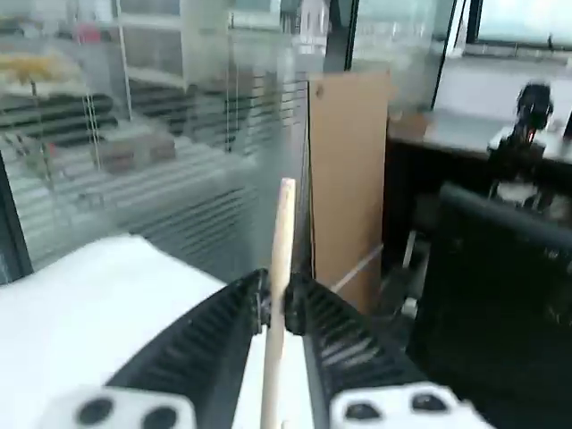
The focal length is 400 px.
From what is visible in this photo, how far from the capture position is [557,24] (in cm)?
199.3

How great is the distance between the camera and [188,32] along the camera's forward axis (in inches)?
32.20

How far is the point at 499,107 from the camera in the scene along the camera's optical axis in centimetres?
218.3

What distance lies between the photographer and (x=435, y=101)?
2.345 metres

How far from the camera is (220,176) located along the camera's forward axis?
99.9 cm

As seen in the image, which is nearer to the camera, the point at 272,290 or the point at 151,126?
the point at 272,290

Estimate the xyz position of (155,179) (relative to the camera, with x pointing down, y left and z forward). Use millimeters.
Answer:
(-74, 292, 841)

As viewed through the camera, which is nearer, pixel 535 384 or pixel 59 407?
pixel 59 407

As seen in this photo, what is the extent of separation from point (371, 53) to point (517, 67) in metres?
1.057

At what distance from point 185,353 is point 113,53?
0.742m

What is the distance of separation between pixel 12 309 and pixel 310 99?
883mm

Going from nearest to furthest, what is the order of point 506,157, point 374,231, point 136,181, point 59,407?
point 59,407 → point 136,181 → point 506,157 → point 374,231

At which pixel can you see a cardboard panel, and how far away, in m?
(349,179), 1.467 m

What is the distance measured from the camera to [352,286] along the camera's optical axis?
5.527 feet

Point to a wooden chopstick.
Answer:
(284, 224)

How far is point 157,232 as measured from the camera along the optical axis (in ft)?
2.862

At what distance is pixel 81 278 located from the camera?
62.8 centimetres

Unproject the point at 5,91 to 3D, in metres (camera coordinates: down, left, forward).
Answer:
(-0.177, 0.418, 0.578)

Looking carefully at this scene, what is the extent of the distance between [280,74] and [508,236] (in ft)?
2.520
